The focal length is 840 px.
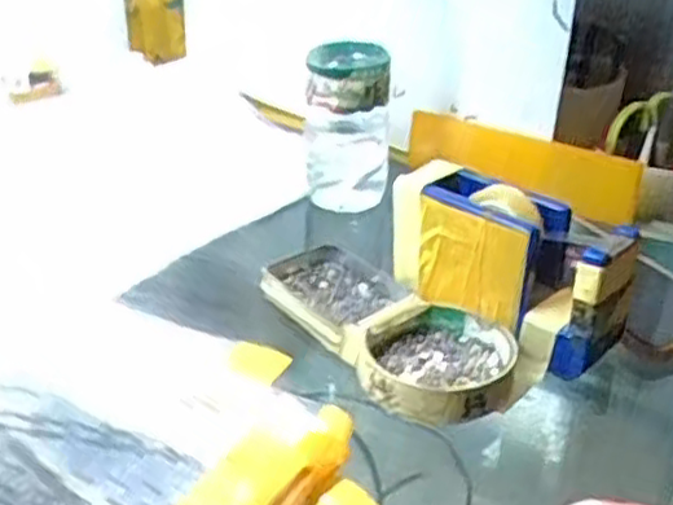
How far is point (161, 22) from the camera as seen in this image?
882 millimetres

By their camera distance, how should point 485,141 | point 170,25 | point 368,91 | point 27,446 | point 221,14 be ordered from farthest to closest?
point 221,14 → point 170,25 → point 485,141 → point 368,91 → point 27,446

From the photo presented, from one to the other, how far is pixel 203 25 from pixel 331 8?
0.241 meters

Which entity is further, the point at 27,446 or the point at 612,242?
the point at 612,242

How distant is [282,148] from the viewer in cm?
79.6

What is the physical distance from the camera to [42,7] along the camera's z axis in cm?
76.3

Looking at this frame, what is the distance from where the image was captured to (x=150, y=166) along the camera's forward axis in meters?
0.825

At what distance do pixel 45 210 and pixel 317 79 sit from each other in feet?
1.166

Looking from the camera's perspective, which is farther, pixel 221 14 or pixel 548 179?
pixel 221 14

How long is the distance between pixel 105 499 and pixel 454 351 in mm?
219

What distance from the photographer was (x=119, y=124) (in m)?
0.809

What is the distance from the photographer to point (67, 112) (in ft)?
2.605

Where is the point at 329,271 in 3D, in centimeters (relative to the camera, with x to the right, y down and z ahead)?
(-0.5, 1.2, 55.7)

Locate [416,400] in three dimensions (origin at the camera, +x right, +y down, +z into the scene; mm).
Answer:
(40, 75, 425)

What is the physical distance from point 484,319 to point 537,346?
0.034 meters

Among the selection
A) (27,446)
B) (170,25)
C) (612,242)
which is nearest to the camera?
(27,446)

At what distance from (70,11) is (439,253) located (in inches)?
18.18

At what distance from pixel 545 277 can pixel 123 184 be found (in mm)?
475

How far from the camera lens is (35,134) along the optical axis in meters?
0.795

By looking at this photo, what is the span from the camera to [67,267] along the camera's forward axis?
83.9cm

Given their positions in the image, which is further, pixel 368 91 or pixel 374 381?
pixel 368 91

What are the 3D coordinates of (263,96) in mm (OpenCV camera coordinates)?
(-91, -194, 1049)

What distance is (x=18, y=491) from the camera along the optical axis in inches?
13.50
